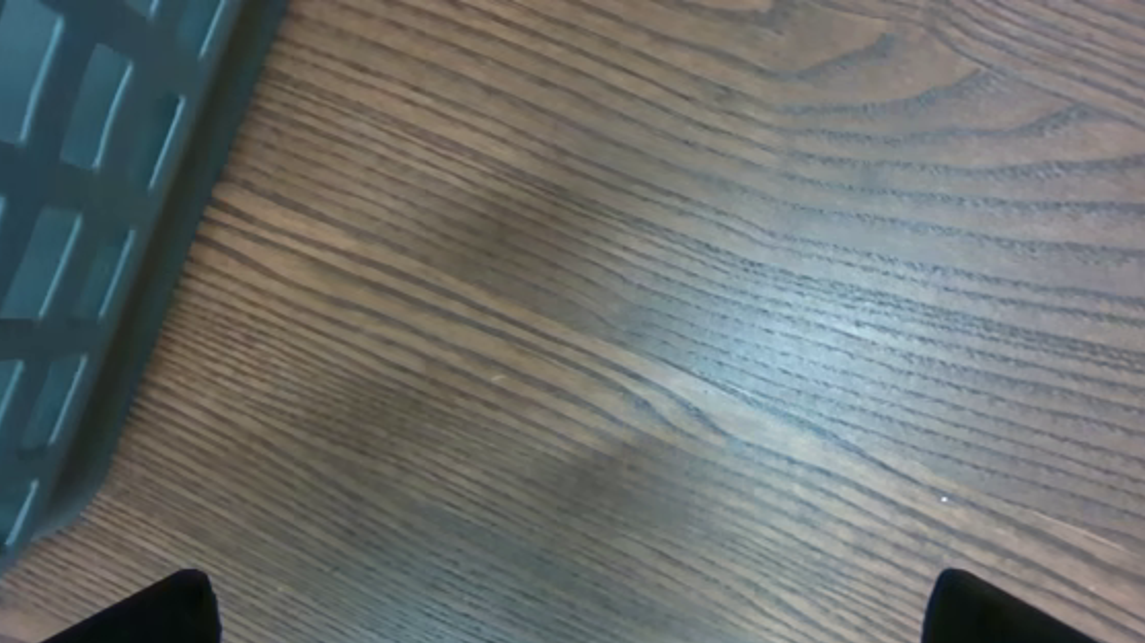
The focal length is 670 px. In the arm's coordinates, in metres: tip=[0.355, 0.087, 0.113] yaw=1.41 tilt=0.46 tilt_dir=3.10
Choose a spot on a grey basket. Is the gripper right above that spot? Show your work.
Grey basket: pixel (60, 91)
Spot straight below the gripper: (579, 476)
Offset right in the picture: about -0.104 m
Offset up in the picture: about 0.090 m
Picture right, in the arm's axes = (cos(yaw), sin(yaw)) = (cos(1.41), sin(1.41)) = (0.160, 0.987)
Picture up, in the arm's axes = (-sin(yaw), cos(yaw)) = (-0.987, 0.160)
Move = offset right * picture right + offset up * picture up = -0.104 * (0.160, 0.987) + 0.090 * (-0.987, 0.160) = (-0.105, -0.088) m
New position = tip + move = (0.355, 0.087) + (-0.105, -0.088) = (0.250, -0.001) m
Distance to move = sqrt((-0.105)^2 + (-0.088)^2) = 0.137 m
Lined up (within 0.02 m)? 0.137 >= 0.02, so no
